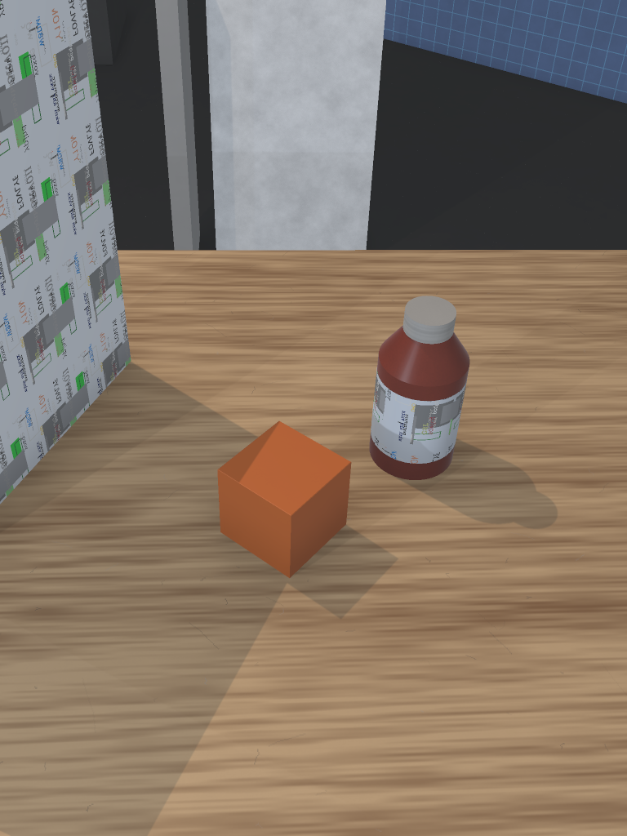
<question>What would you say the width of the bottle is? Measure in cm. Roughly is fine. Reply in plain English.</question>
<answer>Around 5 cm, I'd say.</answer>
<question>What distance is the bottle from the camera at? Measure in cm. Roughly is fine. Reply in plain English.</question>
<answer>Looks like 55 cm.</answer>
